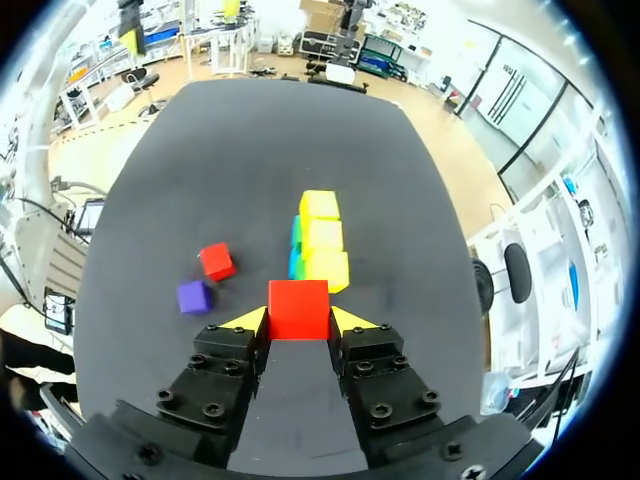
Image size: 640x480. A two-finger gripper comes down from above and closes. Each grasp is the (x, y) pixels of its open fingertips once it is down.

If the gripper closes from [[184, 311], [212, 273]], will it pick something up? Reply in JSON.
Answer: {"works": false, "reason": "blocked"}

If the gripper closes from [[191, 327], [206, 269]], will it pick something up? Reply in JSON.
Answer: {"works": false, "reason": "blocked"}

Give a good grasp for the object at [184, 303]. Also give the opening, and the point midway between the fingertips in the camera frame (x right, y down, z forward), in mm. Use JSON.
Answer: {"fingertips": [[178, 303], [219, 296]], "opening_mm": 53, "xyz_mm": [-122, 76, 209]}

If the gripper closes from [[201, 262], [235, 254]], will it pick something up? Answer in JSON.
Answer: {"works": true}

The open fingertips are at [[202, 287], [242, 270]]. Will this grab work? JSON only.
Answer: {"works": false, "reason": "blocked"}

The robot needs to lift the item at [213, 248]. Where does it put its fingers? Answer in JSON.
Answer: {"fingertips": [[200, 272], [239, 257]]}

